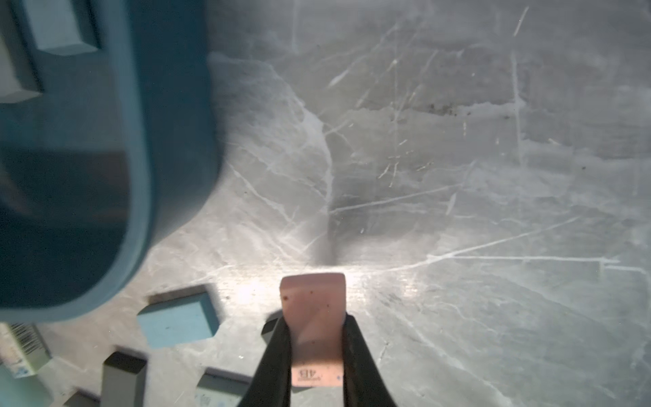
* **the desk at (458, 158) vs the storage box at (137, 175) nearer:** storage box
* **greater camera distance (the pink eraser at (312, 299), the spot at pixel (202, 261)):** spot at pixel (202, 261)
* **point-to-point distance the spot at pixel (428, 233)–the pink eraser at (312, 299) (millimetres):** 78
* **the storage box at (137, 175) ↔ the spot at pixel (361, 25) distance (millimetres):** 111
* **depth to the spot at pixel (61, 100) (millimetres):** 124
* **the desk at (458, 158) ↔ the spot at pixel (61, 100) distance (millimetres):** 215
* **the spot at pixel (255, 255) depth estimate (millimetres):** 138
* **the spot at pixel (477, 354)-the spot at pixel (361, 25) closer to camera:** spot at pixel (361, 25)
